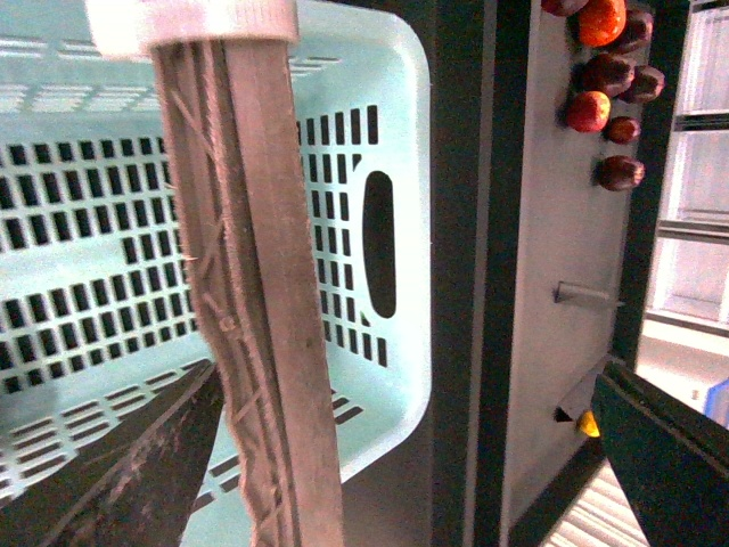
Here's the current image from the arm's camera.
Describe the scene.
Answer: A pale basket full of slots sits near a dark surface, with a long brownish object with a white end in front of it. Small round red and orange items lie on a grey surface at the upper right. Dark gripper fingers show at the lower left and right, and white shelves are in the background.
How far back from the lens is the handles at 256,286? Measure in centimetres. Number only.
Answer: 9.7
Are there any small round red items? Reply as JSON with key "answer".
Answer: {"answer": "yes"}
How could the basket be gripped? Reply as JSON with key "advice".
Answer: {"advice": "Hook a finger through the oval hole in its end wall, or pinch the rim."}
Give the depth of pixel 154,60 relative to the camera. Measure in centimetres. Number only.
Answer: 8.5
I'd like the distance from the camera to pixel 124,384. Measure in centimetres. Number only.
Answer: 35.0
